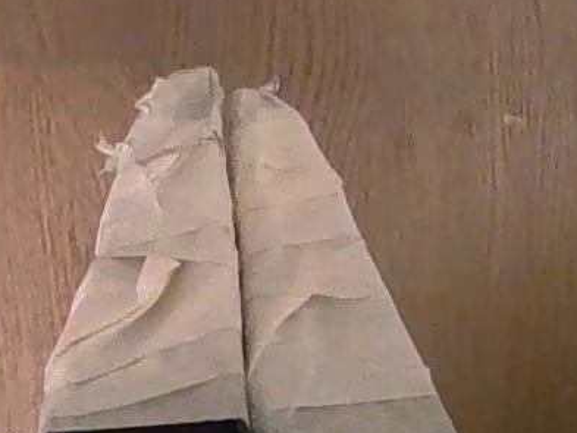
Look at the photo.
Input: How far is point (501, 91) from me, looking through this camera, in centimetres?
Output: The depth is 58.6cm.
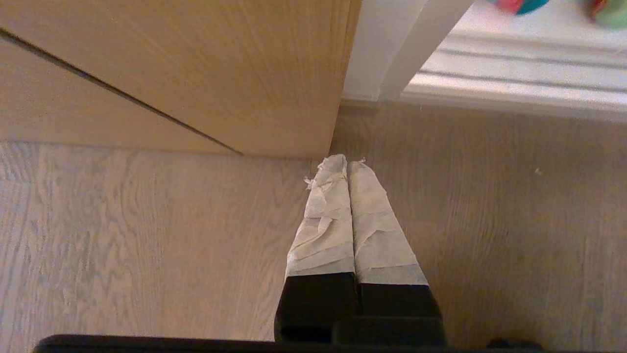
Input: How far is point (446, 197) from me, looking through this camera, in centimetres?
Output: The depth is 58.9cm.
